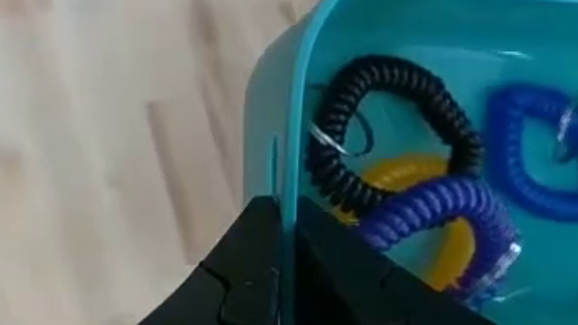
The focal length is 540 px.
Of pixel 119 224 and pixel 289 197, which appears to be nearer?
pixel 289 197

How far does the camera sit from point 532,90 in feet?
0.63

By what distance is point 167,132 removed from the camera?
0.38m

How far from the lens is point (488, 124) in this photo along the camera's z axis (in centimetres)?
19.0

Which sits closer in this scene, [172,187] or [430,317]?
[430,317]

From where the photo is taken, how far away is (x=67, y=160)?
14.07 inches

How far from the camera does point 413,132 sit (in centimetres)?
17.9

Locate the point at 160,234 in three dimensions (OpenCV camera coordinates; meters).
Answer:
(-0.091, 0.050, 0.375)

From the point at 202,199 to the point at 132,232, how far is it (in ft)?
0.18

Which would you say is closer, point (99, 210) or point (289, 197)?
point (289, 197)

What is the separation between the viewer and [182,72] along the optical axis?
390mm

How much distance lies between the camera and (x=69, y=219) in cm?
35.5

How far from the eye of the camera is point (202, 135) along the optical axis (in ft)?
1.28

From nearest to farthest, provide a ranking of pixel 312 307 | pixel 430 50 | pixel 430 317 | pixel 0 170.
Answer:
pixel 430 317, pixel 312 307, pixel 430 50, pixel 0 170

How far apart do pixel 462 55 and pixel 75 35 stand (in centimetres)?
27.9

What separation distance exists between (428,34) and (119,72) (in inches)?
10.12

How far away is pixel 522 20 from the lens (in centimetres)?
17.8

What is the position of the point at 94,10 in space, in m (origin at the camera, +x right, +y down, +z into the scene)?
(-0.140, -0.109, 0.372)

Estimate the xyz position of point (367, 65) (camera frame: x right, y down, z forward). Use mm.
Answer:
(23, -29, 165)

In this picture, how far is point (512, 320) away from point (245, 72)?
0.27 meters

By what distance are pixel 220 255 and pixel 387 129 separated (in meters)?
0.11

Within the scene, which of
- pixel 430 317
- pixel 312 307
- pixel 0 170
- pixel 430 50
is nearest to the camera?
pixel 430 317

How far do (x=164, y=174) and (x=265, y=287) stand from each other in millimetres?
322
